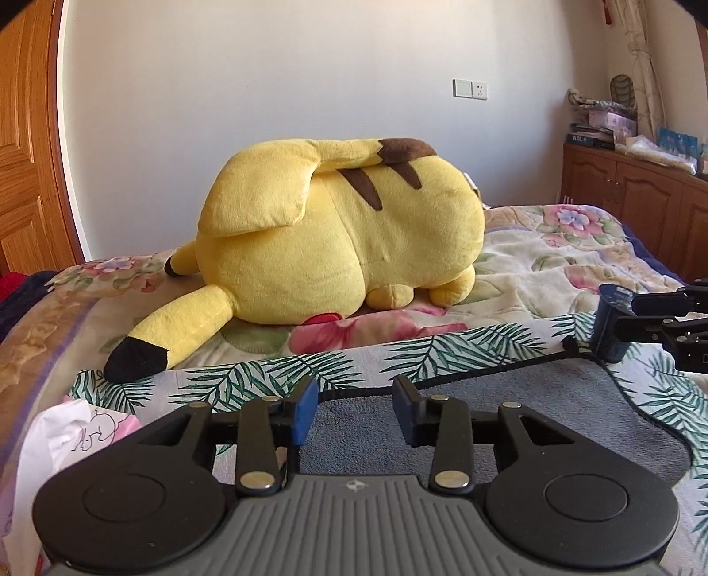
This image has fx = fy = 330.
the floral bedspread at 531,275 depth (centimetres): 48.0
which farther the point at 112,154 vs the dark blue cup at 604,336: point at 112,154
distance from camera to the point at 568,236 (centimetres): 63.0
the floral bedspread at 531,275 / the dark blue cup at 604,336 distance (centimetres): 22.6
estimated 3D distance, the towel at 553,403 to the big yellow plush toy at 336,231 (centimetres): 28.6
